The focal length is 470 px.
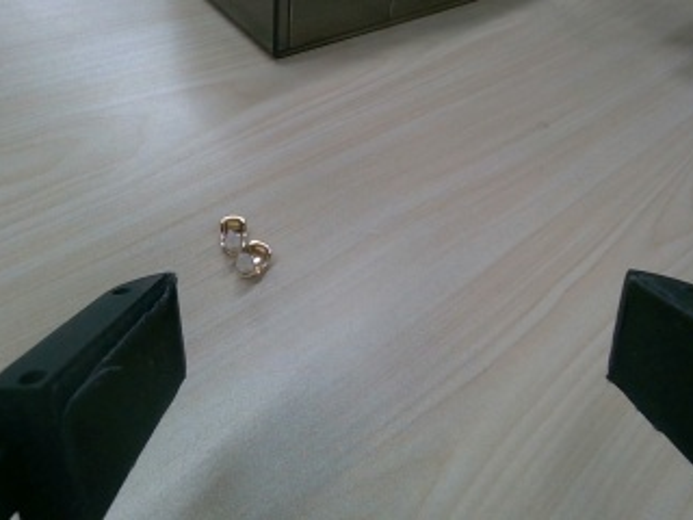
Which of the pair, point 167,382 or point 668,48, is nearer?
point 167,382

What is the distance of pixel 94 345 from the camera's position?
0.219 ft

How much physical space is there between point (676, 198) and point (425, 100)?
0.432 feet

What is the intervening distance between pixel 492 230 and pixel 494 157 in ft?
0.16

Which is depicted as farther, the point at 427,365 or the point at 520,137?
the point at 520,137

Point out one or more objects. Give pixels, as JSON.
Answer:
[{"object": "box", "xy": [325, 16]}]

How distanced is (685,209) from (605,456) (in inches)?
5.50

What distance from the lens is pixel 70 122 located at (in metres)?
0.20

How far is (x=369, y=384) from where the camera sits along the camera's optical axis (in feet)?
0.49

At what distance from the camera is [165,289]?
8.7 cm

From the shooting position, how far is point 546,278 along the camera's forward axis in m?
0.18

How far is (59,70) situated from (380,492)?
0.747 ft

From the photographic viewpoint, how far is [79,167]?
18.5 centimetres

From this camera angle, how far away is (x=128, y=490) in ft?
0.41

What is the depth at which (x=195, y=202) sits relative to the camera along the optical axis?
0.18 meters

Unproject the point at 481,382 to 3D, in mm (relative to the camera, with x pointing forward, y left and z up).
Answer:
(155, -45, -41)

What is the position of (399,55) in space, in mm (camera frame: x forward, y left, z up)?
(266, -30, 117)

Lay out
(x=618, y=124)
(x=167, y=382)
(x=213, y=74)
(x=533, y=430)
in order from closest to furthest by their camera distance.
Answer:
(x=167, y=382), (x=533, y=430), (x=213, y=74), (x=618, y=124)
